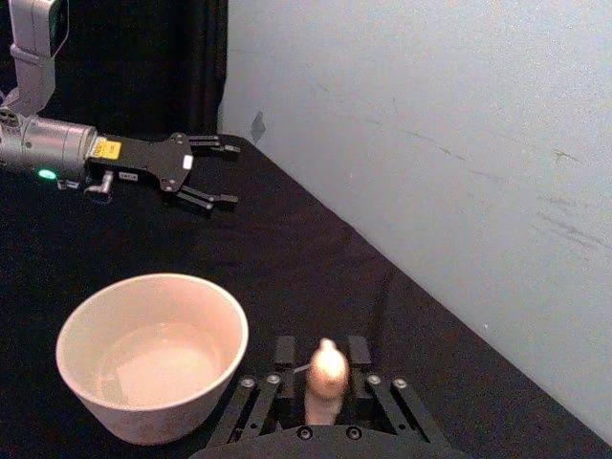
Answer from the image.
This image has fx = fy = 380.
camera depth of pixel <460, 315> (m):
0.467
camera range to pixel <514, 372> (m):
0.394
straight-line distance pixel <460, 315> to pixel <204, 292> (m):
0.318
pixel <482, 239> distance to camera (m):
0.430
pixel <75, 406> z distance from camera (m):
0.290
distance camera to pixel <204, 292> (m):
0.331
